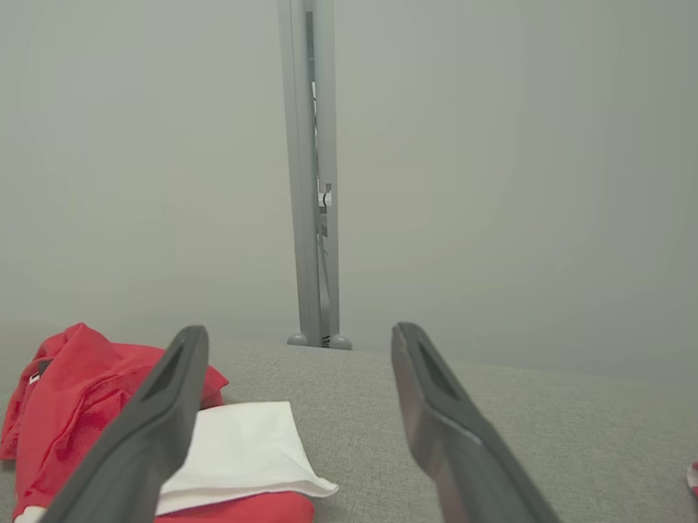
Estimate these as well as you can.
Q: Compute the depth of point 233,378 in camera coordinates. Use millimetres.
A: About 403 mm.
Q: Is it more than 1000 mm from the camera to point 525,252? (Y/N)
A: N.
Q: which one is more distant point 479,368 or point 619,185
A: Point 619,185.
Q: How much farther away does point 693,123 sit than point 684,403? Use millimetres.
A: About 182 mm.
Q: How far off is point 488,37 from whoever took this picture? Use millimetres.
A: About 592 mm.
Q: Taking depth into account, what's the distance between point 479,368 and point 684,403? Use millimetres.
A: About 159 mm.
